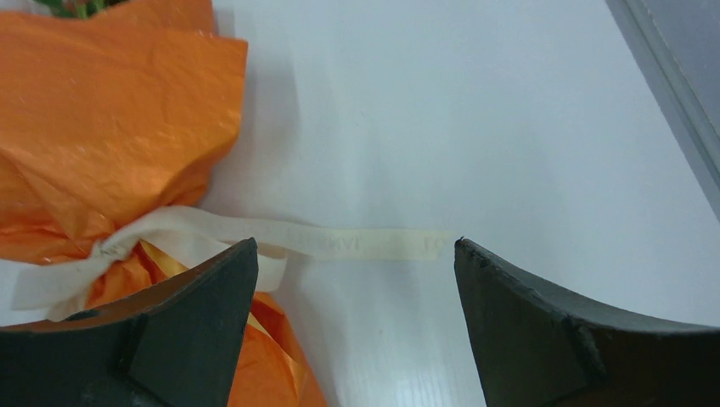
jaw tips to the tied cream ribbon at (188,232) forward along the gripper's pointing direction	5 cm
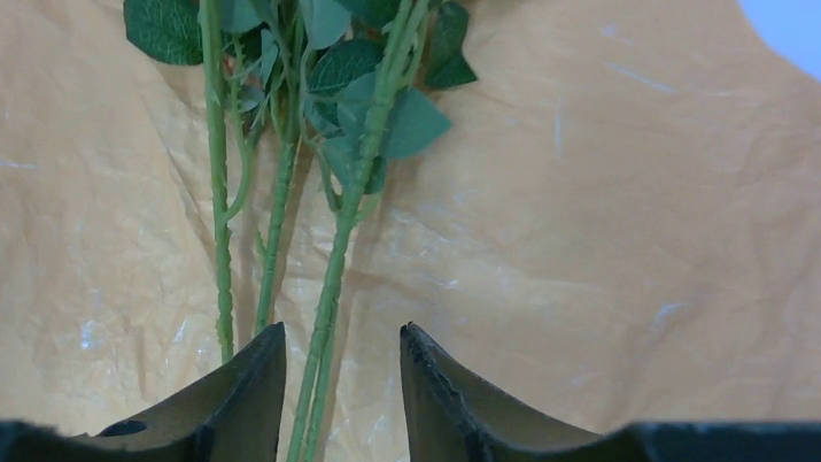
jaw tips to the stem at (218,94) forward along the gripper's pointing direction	10 cm
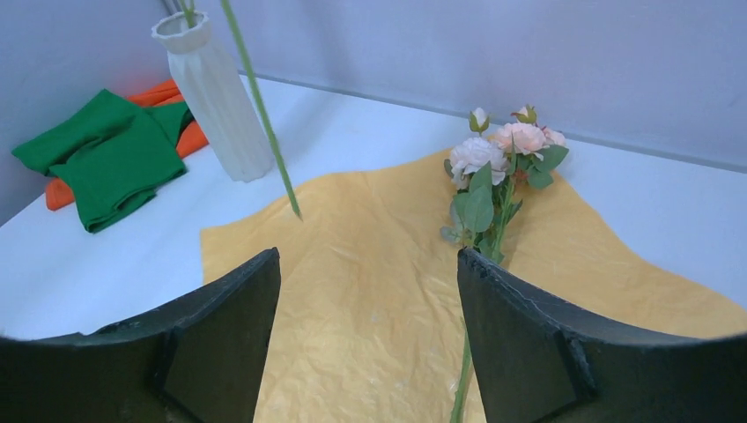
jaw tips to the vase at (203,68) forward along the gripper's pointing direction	35 cm
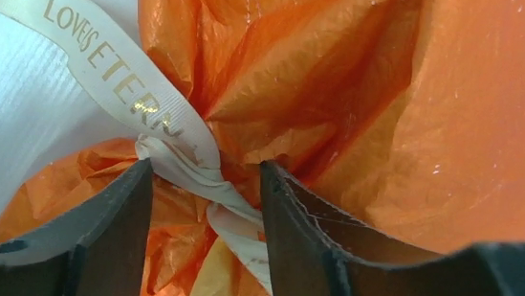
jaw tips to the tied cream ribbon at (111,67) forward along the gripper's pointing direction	2 cm
